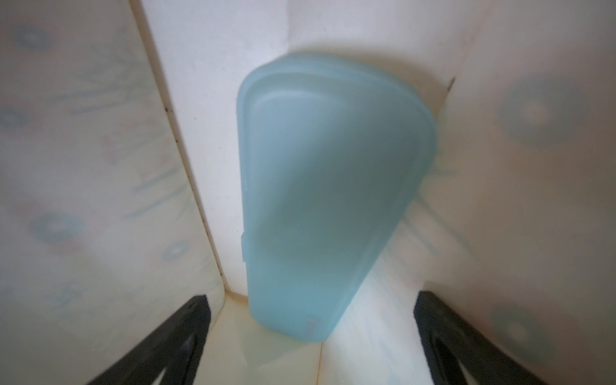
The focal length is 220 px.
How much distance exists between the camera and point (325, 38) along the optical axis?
0.07m

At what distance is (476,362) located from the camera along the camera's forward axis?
0.06m

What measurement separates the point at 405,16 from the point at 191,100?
9.4cm

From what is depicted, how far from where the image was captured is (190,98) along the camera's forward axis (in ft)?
0.34

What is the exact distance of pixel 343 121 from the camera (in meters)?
0.08

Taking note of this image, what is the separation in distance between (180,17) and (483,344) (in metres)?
0.15

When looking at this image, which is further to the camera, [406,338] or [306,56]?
[406,338]

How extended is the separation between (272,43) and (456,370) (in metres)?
0.13

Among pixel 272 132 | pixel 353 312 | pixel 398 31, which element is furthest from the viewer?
pixel 353 312

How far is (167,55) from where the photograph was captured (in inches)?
3.62

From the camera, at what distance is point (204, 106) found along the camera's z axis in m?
0.10

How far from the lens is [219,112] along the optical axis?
10.3 centimetres

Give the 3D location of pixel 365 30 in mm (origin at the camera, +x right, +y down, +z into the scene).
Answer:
(19, -49, 71)

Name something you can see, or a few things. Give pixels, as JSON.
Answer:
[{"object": "pale blue pencil case", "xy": [332, 199]}]

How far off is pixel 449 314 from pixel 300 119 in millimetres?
90

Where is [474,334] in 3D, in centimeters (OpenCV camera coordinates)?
(5.5, 4.5, 7.2)

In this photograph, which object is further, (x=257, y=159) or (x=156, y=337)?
(x=257, y=159)

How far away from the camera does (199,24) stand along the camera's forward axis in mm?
82
